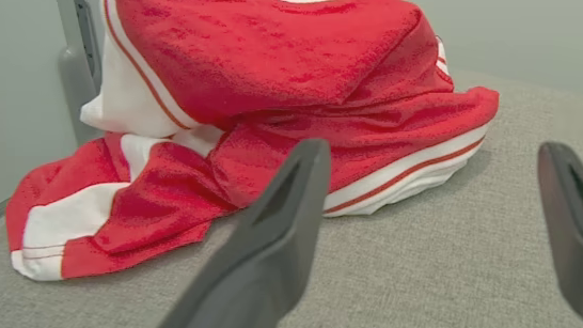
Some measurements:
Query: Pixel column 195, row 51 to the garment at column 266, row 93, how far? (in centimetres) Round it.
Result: Around 4 centimetres, point to point.
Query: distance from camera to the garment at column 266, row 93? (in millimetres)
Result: The garment at column 266, row 93 sits about 259 millimetres away.
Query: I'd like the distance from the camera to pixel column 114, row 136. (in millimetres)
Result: 337 millimetres.
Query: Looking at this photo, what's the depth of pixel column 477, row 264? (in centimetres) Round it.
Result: It's 26 centimetres away.
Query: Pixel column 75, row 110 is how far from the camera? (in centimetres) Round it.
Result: I'd say 81 centimetres.
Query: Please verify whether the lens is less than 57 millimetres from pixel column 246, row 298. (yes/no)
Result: No.
